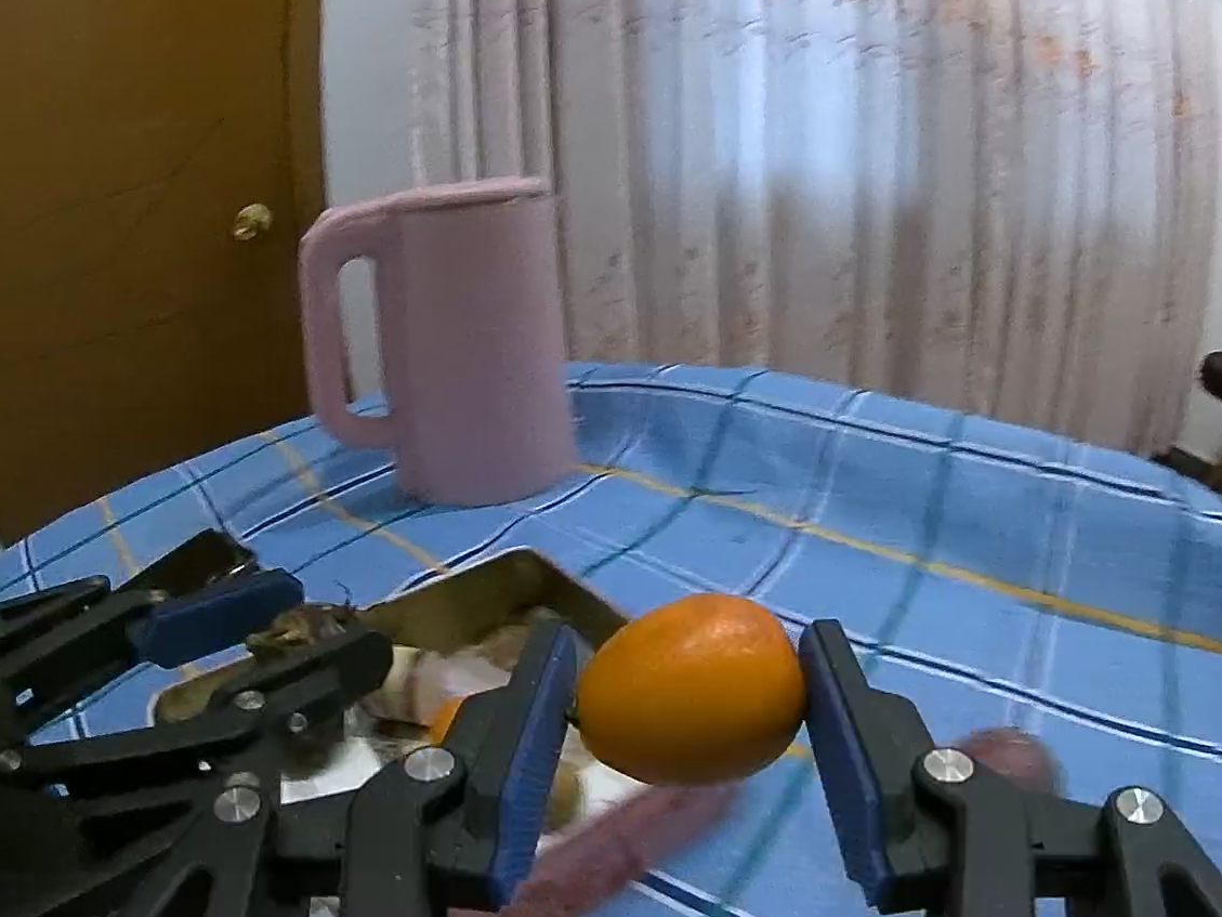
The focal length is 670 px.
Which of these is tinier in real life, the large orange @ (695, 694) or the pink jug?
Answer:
the large orange
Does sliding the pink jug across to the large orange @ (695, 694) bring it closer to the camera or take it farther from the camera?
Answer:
closer
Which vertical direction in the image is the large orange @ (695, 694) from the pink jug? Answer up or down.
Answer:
down
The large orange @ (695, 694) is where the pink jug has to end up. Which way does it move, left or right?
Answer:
right
